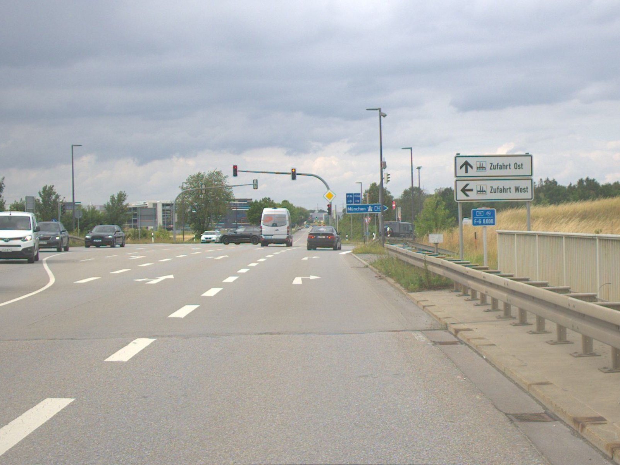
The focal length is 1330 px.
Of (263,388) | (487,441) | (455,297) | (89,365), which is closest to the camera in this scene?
(487,441)

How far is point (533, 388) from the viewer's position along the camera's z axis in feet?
37.6

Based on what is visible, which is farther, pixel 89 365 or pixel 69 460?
pixel 89 365

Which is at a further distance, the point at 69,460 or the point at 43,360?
the point at 43,360

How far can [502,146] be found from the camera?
29333mm

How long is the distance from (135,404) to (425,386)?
275 cm

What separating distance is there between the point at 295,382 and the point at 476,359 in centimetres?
278

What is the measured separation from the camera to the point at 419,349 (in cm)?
1555

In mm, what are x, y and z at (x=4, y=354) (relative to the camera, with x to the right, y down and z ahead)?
(-3451, 1368, 15070)

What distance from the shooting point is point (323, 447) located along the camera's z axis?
8873 millimetres

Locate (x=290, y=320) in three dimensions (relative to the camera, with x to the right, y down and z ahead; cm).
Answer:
(-31, 134, 2033)

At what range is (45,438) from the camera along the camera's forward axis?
9247 mm

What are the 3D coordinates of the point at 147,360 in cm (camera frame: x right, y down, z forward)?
(-178, 139, 1458)

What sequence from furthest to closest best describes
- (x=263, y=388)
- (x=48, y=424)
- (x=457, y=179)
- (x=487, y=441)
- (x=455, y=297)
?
1. (x=457, y=179)
2. (x=455, y=297)
3. (x=263, y=388)
4. (x=48, y=424)
5. (x=487, y=441)

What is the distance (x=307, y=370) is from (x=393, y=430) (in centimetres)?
386

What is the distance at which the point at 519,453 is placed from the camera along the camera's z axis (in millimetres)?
8618

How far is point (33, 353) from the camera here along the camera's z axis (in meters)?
15.1

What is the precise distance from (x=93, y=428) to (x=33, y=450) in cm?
89

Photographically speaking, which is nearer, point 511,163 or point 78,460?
point 78,460

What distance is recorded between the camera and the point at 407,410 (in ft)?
35.1

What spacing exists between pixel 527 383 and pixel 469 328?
6.29 metres

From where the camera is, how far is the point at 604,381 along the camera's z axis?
11591mm

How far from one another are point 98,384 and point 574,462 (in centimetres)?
545
